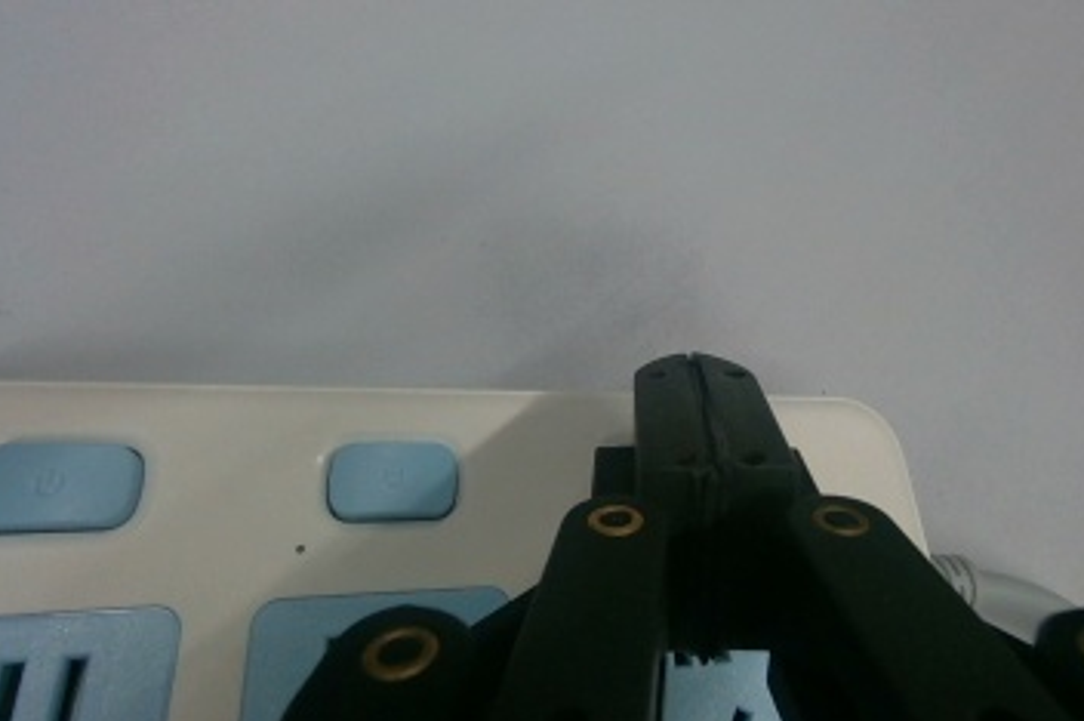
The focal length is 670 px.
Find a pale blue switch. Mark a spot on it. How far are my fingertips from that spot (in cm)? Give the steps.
Where the fingertips would meet: at (682, 414), depth ≈ 11.4 cm
Pale blue switch: at (392, 479), depth ≈ 10.0 cm
Forward = object depth - fingertip depth = 10.0 - 11.4 = -1.4 cm
Right of the fingertips ≈ -4.4 cm
Down from the fingertips ≈ 0.9 cm
Distance = sqrt(forward^2 + right^2 + down^2) = sqrt((-1.4)^2 + (-4.4)^2 + 0.9^2) = 4.7 cm
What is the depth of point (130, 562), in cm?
8.7
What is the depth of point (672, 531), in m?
0.079
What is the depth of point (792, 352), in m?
0.169
